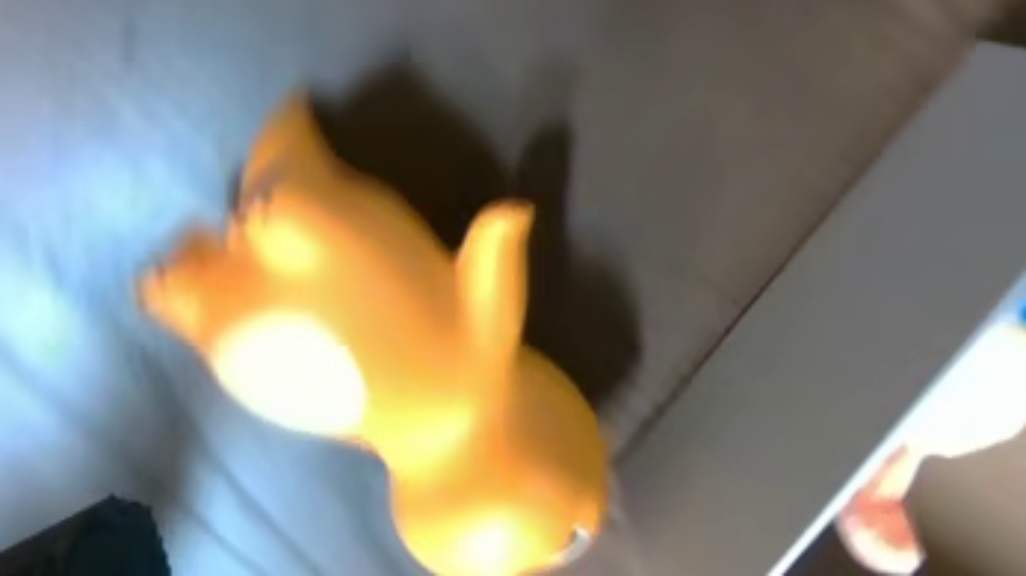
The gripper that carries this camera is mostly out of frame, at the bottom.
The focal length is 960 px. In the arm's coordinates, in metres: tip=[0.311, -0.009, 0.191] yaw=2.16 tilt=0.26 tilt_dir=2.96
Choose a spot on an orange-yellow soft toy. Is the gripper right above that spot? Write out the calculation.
Orange-yellow soft toy: at (350, 329)
Going straight down, the gripper lands at: (480, 149)
Offset right in the image ≈ -0.035 m
Offset up in the image ≈ -0.031 m
Image right, in the arm's axes = (cos(yaw), sin(yaw)) = (cos(2.16), sin(2.16)) = (-0.556, 0.831)
Image up, in the arm's axes = (-sin(yaw), cos(yaw)) = (-0.831, -0.556)
Move = offset right · image right + offset up · image up = -0.035 · (-0.556, 0.831) + (-0.031) · (-0.831, -0.556) = (0.045, -0.012) m
Goal = tip + move = (0.311, -0.009) + (0.045, -0.012) = (0.356, -0.021) m
Length of the move = √(0.045² + (-0.012)²) = 0.047 m
Lined up (within 0.02 m)? 0.047 ≥ 0.02, so no
